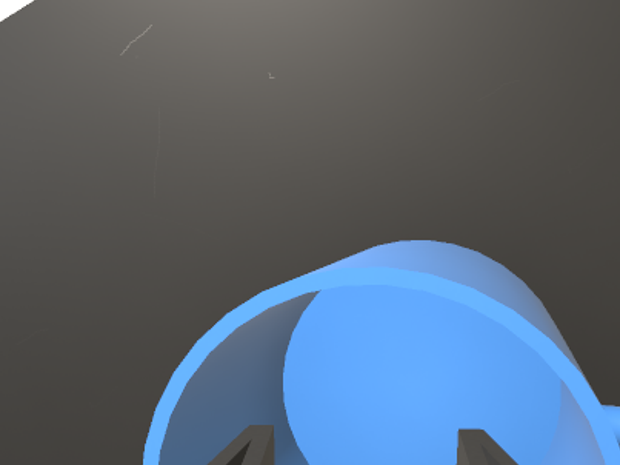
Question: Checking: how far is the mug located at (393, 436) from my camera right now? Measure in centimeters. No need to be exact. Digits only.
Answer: 21

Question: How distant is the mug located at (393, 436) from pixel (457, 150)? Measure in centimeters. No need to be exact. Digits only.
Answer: 8

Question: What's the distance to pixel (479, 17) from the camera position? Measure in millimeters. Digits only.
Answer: 207

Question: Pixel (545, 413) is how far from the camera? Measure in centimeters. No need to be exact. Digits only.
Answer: 20

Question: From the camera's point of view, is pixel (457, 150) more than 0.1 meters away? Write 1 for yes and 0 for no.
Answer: 1

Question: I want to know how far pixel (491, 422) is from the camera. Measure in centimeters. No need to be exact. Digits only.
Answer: 21

